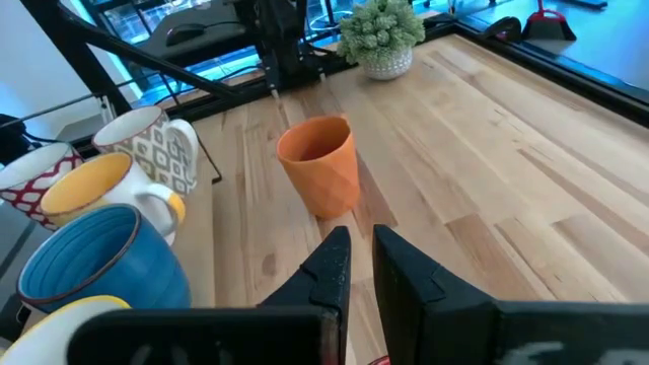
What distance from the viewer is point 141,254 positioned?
0.768 feet

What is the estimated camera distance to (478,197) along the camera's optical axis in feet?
1.227

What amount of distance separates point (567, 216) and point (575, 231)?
0.019 metres

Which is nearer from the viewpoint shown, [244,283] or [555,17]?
[244,283]

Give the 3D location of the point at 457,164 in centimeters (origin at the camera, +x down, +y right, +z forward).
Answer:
(-2.3, 16.2, 42.0)

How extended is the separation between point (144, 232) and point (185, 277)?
0.075 metres

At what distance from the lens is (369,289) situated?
0.322 metres

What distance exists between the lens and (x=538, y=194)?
1.172ft

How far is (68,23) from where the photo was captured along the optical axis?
550 millimetres

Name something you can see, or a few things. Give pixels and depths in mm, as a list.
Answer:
- potted green plant [380,29]: 548 mm

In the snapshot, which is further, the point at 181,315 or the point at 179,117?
the point at 179,117

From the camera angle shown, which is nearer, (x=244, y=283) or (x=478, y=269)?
(x=478, y=269)

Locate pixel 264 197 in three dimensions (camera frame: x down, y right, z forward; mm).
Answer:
(20, -94, 464)

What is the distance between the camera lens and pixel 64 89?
2.709m

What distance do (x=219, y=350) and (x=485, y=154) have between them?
0.444 metres

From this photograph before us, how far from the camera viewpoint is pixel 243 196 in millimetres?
477

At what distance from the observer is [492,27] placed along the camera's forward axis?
0.623 meters

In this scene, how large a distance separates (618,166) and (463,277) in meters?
0.223
